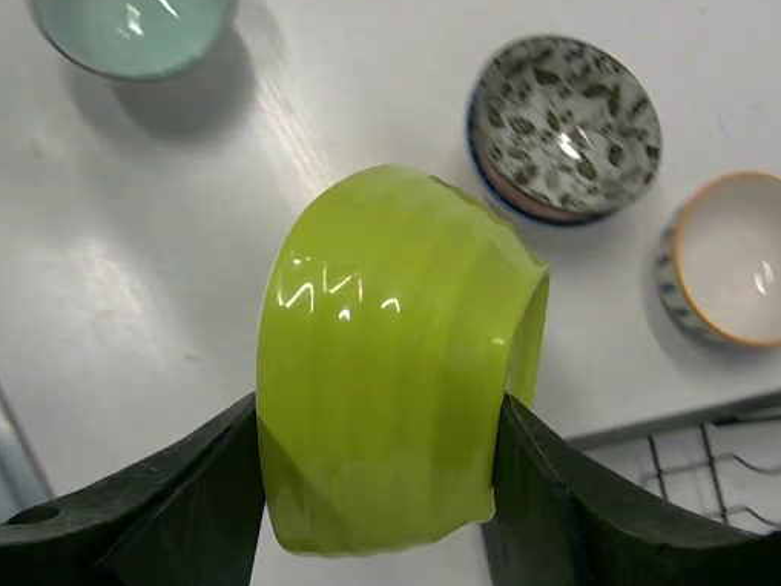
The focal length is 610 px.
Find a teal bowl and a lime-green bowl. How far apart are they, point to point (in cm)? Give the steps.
Teal bowl: pixel (132, 23), depth ~ 37.4 cm
Lime-green bowl: pixel (405, 312), depth ~ 12.5 cm
Gap across the image ~ 25.3 cm
Depth gap = 37.4 - 12.5 = 24.9 cm
Straight-line distance = sqrt(gap across the image**2 + depth gap**2) = sqrt(25.3**2 + 24.9**2) = 35.5 cm
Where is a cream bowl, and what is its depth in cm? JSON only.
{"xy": [746, 266], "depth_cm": 42.0}
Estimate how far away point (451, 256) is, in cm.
13.6
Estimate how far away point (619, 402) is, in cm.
41.1
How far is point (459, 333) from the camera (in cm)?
12.7
